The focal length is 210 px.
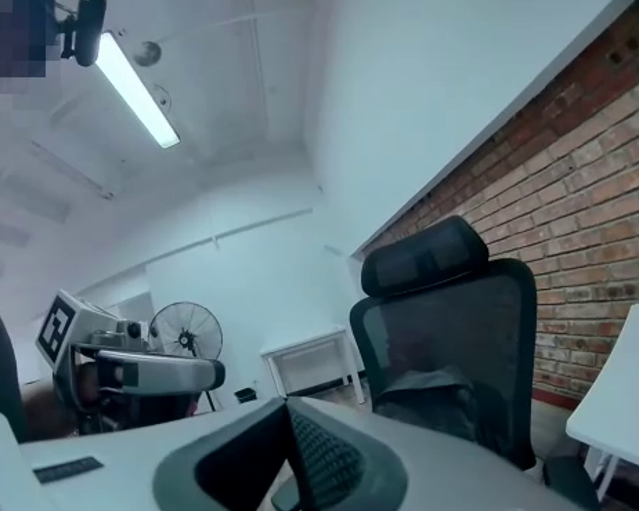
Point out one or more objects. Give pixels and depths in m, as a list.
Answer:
- bag [436, 403]: 0.326 m
- chair [464, 312]: 0.467 m

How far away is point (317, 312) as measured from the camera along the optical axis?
218.0 cm

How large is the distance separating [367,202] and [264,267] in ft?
4.068

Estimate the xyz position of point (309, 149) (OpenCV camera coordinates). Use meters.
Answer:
(-0.104, -1.297, 2.483)

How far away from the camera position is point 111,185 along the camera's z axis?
197.2cm

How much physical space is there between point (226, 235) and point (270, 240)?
511 millimetres

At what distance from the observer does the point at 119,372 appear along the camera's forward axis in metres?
0.099

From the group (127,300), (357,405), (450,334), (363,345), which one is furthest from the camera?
(127,300)

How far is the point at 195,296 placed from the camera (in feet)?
6.551

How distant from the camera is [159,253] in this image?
6.702 ft

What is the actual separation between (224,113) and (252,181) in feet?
2.698

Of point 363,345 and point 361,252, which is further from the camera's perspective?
point 361,252

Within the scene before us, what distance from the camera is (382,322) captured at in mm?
613

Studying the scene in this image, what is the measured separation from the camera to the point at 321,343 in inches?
78.46

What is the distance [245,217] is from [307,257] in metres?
0.853

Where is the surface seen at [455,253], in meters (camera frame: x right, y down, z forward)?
(0.340, -0.014, 0.488)

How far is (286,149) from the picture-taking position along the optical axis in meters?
2.616

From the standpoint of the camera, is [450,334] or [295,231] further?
[295,231]
